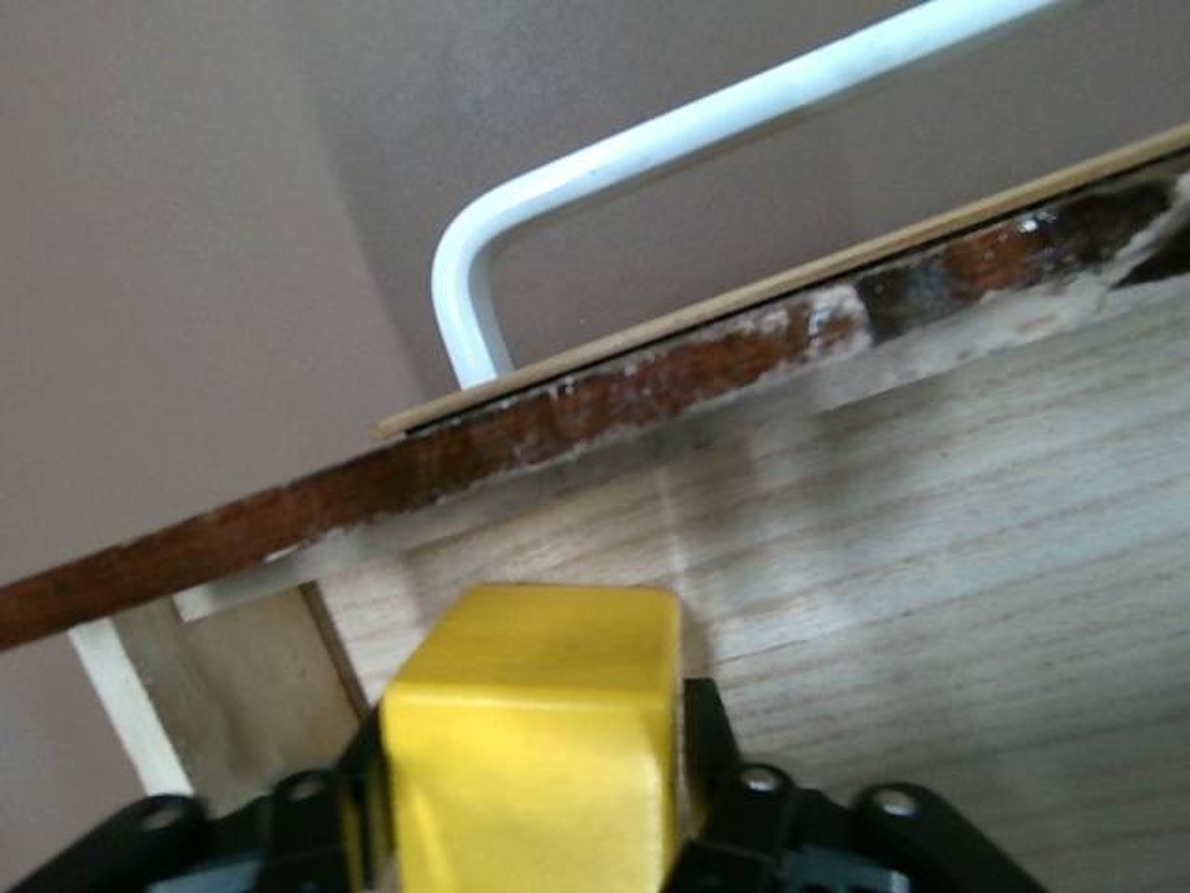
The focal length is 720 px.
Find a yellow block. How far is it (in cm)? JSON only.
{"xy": [530, 733], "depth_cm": 12.1}
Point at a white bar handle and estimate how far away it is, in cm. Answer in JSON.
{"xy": [476, 348], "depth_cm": 12.4}
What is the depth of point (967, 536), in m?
0.15
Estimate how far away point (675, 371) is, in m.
0.09
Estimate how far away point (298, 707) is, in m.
0.16
